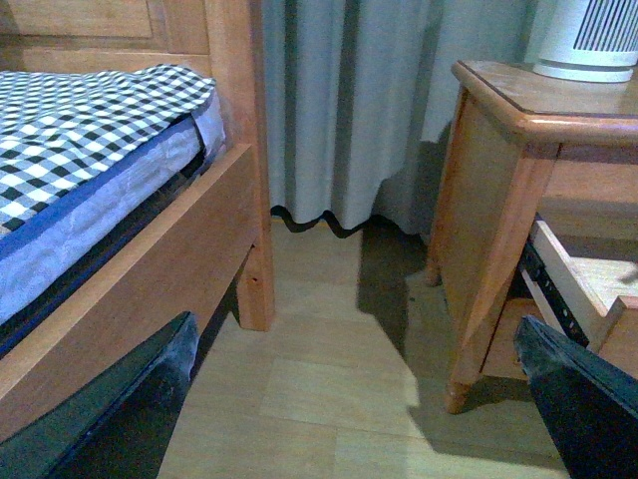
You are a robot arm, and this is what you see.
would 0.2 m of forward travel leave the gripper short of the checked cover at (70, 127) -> yes
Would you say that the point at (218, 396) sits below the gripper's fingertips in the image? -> yes
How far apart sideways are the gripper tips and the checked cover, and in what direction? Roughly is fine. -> left 0.21 m
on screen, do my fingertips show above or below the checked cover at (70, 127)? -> below
